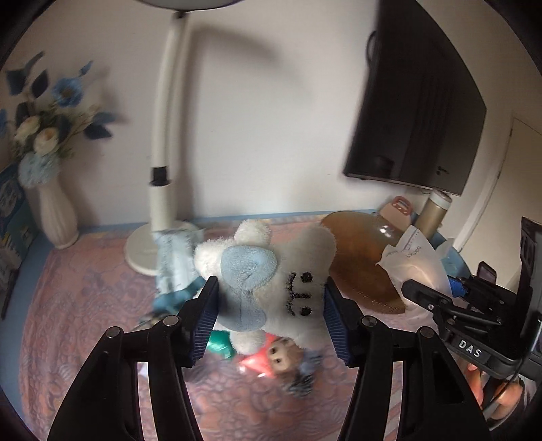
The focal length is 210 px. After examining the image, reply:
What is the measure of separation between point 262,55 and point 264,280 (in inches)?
15.61

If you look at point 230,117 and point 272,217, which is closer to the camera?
point 230,117

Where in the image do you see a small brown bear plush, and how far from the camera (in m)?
(288, 360), 0.187 m

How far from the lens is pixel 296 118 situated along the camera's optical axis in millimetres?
399

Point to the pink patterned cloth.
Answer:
(85, 322)

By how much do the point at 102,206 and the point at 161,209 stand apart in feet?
0.59

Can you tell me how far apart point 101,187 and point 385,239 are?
62.9cm

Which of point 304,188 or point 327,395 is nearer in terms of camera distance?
point 327,395

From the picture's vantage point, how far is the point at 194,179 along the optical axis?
407 mm

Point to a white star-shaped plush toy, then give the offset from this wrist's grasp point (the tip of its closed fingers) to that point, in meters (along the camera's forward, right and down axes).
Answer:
(271, 282), offset (-0.022, 0.002, -0.005)

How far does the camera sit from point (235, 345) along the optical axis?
0.12m

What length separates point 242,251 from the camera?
11.2 centimetres

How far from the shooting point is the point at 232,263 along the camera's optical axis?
0.364 ft

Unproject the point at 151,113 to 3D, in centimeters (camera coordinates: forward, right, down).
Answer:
(29.4, -21.3, -20.5)

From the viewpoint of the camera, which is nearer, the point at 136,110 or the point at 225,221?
the point at 136,110

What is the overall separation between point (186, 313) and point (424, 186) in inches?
29.13

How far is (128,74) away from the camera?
0.23 m

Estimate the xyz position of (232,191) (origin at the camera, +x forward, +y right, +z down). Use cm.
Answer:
(45.6, -8.1, -7.8)

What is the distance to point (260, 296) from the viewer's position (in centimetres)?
10.7

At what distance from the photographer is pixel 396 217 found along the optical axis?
0.57 m
